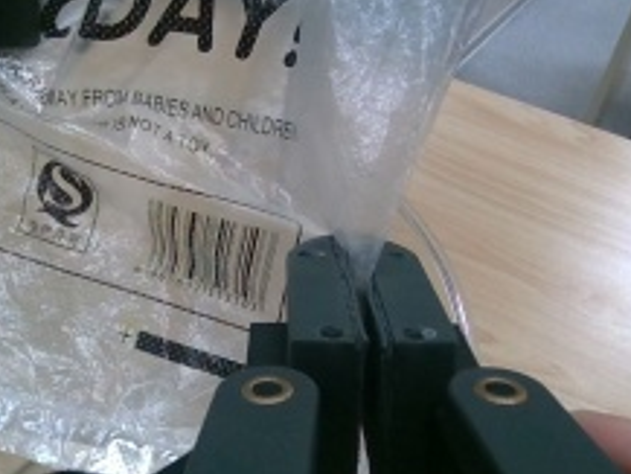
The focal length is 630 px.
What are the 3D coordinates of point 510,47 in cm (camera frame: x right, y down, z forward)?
(63.6, -61.9, 209.9)

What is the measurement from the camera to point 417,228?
15.31 inches

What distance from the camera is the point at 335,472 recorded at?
7.9 cm

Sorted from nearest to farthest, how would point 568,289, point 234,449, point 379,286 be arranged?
point 234,449 → point 379,286 → point 568,289

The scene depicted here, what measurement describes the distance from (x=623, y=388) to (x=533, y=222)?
0.12 m

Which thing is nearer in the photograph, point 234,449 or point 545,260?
point 234,449

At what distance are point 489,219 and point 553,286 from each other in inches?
2.39

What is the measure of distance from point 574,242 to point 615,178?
0.09 metres

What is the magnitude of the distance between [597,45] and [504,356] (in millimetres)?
2146

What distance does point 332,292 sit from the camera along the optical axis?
0.09 meters

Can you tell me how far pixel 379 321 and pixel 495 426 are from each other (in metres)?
0.03

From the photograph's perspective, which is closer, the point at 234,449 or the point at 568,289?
the point at 234,449

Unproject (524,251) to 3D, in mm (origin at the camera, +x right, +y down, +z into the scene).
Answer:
(125, 9, 382)

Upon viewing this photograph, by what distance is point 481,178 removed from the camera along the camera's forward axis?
0.43 metres

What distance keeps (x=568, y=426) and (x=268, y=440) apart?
0.098ft

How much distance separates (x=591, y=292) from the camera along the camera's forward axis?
361 mm

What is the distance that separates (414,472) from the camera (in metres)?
0.08

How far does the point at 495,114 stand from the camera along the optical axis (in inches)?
19.49

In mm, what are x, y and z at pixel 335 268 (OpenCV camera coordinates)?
(3, 5, 98)

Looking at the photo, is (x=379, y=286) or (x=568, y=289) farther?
(x=568, y=289)

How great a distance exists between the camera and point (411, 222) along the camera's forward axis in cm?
39.3

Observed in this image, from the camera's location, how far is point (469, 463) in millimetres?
63

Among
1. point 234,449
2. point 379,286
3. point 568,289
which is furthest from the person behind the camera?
point 568,289
